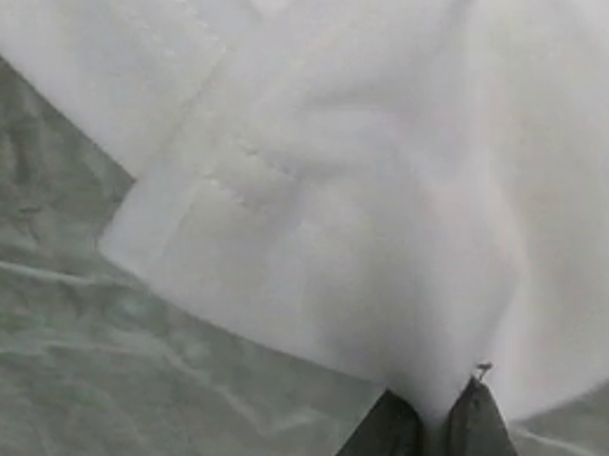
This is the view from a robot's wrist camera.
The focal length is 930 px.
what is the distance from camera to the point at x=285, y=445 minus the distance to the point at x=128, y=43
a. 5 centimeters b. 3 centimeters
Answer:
b. 3 centimeters
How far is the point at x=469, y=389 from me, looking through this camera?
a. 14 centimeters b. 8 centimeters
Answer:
a. 14 centimeters
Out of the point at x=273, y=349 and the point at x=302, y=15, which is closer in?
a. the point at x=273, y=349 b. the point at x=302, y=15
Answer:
b. the point at x=302, y=15
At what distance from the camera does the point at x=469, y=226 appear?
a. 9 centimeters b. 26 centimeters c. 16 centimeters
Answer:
c. 16 centimeters
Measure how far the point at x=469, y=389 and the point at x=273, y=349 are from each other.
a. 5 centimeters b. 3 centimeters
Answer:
a. 5 centimeters
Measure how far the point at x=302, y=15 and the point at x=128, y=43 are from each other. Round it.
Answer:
3 centimeters
